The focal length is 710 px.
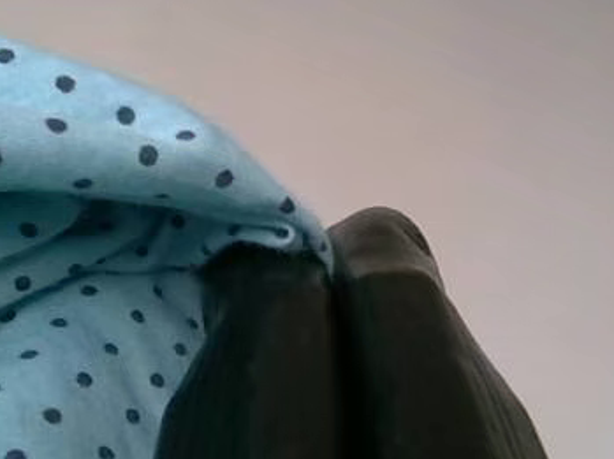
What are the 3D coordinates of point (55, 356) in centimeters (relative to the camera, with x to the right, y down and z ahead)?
(-3.2, 1.6, 8.9)

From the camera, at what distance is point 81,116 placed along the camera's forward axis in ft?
0.243

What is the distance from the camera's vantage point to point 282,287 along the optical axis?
0.241ft

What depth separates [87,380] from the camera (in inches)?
3.49

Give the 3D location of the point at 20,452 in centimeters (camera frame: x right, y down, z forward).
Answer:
(-3.2, 2.5, 7.9)

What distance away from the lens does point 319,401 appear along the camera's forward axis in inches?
2.47

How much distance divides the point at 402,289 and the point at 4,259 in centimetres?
4.9

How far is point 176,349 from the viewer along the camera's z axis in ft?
0.319

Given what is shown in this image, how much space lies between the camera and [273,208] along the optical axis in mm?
79

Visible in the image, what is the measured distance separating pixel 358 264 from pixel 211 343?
0.060ft

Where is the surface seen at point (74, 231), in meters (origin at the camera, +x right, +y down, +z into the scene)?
(-0.030, 0.000, 0.091)

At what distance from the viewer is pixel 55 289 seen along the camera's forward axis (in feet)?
0.311

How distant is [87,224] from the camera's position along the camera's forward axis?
0.091 metres

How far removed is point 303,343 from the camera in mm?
67
